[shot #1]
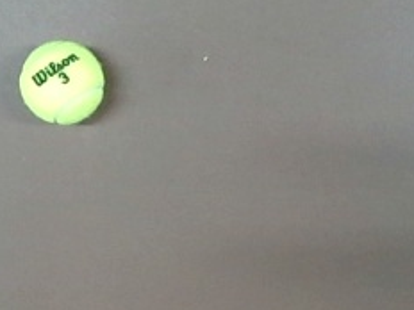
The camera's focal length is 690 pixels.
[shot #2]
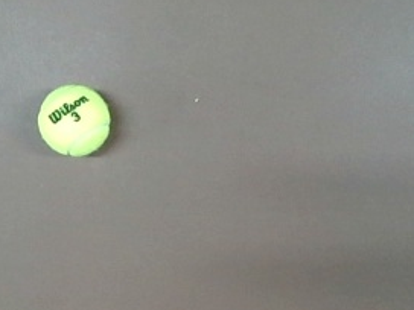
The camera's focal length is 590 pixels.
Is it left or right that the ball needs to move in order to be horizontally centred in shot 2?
right

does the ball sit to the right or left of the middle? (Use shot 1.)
left

